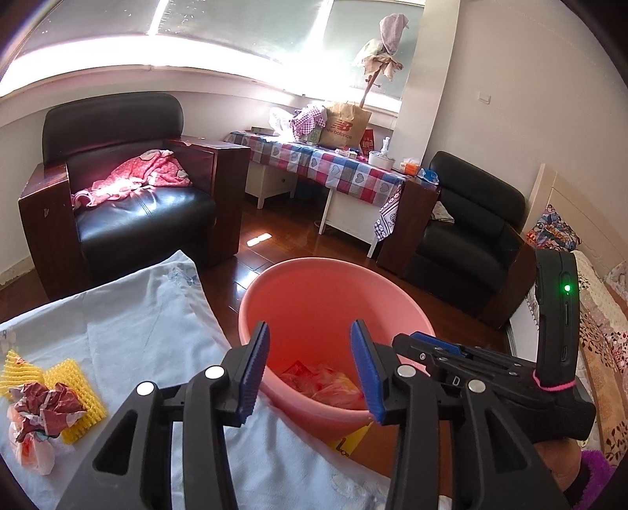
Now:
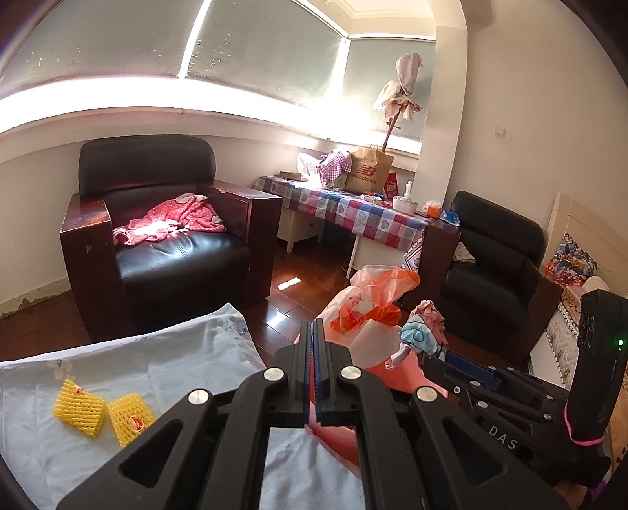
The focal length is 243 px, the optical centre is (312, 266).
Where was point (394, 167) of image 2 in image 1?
[371, 124]
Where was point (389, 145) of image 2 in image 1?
[367, 102]
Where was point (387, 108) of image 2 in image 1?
[367, 65]
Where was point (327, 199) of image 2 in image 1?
[299, 152]
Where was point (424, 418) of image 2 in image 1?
on the gripper
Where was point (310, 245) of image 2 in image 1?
[282, 202]
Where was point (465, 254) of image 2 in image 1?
[443, 213]
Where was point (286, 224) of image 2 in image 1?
[257, 180]
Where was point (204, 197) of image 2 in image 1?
[170, 152]
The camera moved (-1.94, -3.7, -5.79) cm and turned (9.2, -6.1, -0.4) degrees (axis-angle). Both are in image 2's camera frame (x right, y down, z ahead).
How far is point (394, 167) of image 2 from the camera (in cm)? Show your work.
Same point in image 1: (371, 124)
Lens distortion: too large to triangulate
Depth by eye ≈ 192.2 cm
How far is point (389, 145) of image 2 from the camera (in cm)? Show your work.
Same point in image 1: (367, 102)
Lens distortion: too large to triangulate
Depth by eye ≈ 182.7 cm
